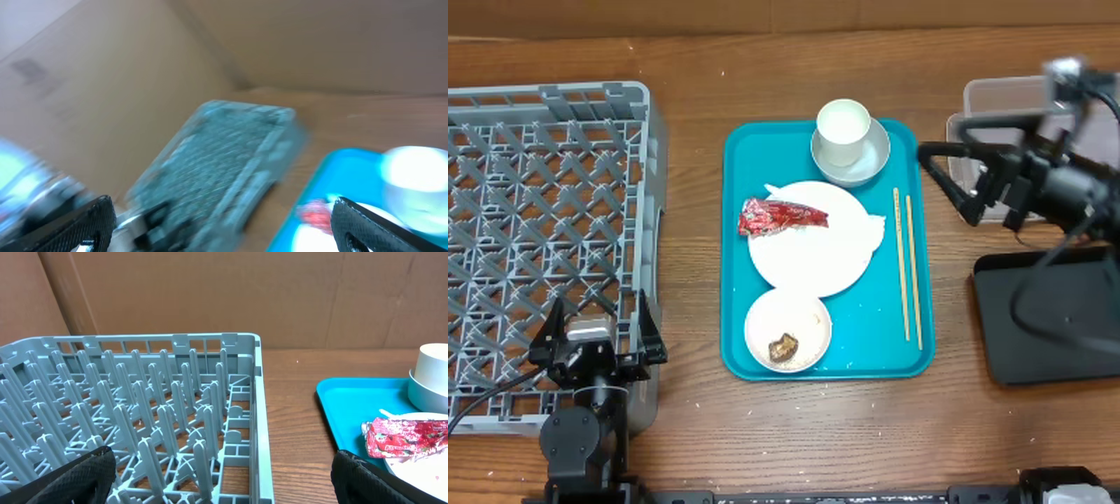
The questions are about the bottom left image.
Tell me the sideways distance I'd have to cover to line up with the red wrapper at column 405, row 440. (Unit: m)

right: 0.213 m

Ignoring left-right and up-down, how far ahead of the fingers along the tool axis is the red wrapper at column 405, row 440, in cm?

about 13.5 cm

